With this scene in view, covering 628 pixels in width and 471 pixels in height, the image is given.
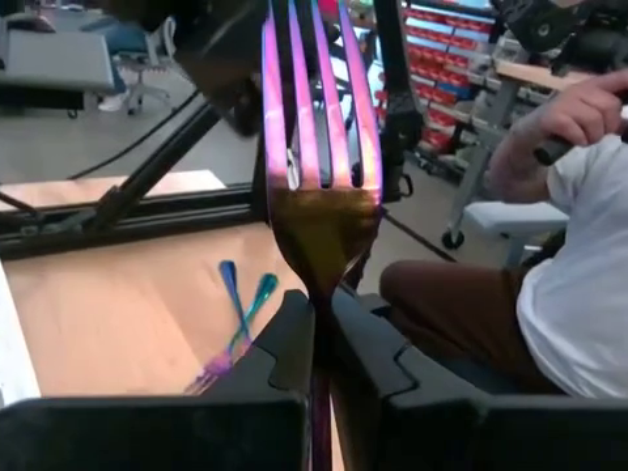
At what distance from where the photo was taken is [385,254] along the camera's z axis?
2.12 m

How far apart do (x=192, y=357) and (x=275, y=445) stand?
0.35 metres

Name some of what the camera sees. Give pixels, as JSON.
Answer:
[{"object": "white shirt", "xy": [603, 262]}]

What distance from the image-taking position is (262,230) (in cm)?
56.9

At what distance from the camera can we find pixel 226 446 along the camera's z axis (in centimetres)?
3.5

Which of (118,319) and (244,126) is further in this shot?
(118,319)

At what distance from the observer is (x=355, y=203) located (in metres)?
0.10

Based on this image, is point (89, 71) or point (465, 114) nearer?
point (89, 71)

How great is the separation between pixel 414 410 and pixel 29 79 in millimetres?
911

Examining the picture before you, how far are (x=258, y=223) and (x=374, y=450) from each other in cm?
52.7

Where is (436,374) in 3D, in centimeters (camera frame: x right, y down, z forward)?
(1.8, 2.1, 6.5)

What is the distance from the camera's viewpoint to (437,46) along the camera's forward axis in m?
3.42

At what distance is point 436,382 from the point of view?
0.207ft

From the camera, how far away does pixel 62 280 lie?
0.40 metres

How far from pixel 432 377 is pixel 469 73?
361.6 centimetres

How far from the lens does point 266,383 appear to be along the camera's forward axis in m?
0.06

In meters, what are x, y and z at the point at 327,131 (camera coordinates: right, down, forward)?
(0.003, -0.024, 0.099)

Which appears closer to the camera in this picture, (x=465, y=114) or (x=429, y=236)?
(x=429, y=236)
